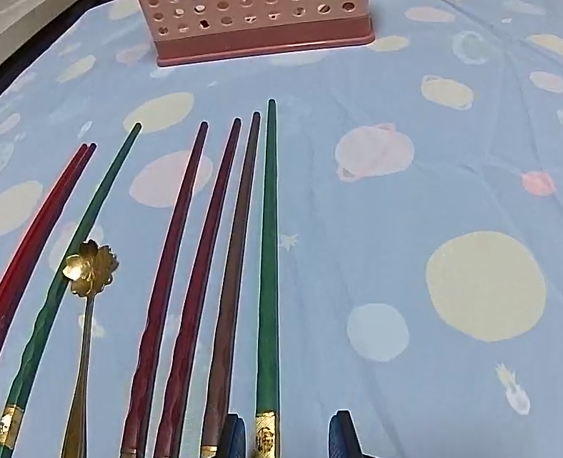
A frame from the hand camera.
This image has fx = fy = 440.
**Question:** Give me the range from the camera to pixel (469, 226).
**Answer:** approximately 187 millimetres

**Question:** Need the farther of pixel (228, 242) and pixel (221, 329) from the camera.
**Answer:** pixel (228, 242)

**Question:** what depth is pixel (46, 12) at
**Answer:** approximately 591 millimetres

